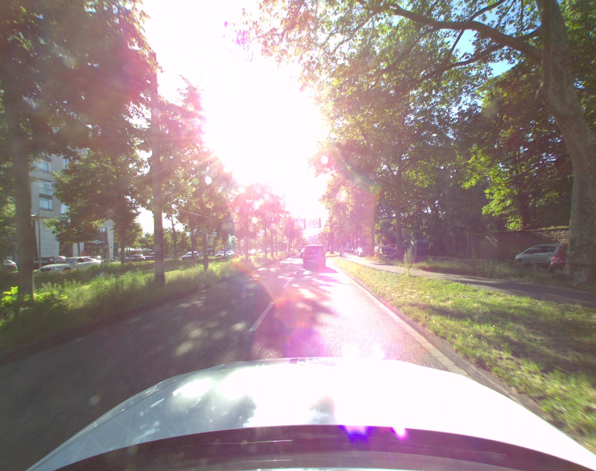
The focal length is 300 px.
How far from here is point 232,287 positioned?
38.8ft

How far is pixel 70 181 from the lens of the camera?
23.2 metres

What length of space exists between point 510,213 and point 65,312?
103ft

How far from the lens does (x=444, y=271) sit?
44.7 ft

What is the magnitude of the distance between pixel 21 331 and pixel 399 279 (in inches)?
410

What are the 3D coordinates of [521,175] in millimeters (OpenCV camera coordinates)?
(15957, -4215, 20661)

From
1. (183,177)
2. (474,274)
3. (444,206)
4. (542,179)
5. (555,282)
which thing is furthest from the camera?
(444,206)

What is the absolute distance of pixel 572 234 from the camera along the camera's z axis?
825 centimetres

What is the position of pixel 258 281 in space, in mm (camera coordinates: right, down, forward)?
(-1828, 2160, 14064)

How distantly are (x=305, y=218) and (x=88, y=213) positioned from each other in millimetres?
43590

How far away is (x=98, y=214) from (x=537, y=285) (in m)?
28.3

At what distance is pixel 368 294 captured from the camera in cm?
944

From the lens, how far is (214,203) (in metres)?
24.1

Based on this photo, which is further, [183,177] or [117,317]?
[183,177]

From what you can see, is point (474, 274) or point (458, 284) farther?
point (474, 274)

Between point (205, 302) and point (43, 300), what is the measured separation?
363 cm

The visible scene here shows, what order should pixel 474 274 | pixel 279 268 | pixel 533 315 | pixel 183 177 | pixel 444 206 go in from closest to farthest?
pixel 533 315, pixel 474 274, pixel 183 177, pixel 279 268, pixel 444 206

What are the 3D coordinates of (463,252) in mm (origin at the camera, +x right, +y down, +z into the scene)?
(19480, 2002, 34014)

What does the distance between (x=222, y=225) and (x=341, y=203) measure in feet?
73.3

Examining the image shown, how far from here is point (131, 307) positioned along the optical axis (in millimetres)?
7282

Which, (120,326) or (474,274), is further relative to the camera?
(474,274)

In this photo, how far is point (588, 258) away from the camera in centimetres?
789

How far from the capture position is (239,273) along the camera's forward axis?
55.1 feet
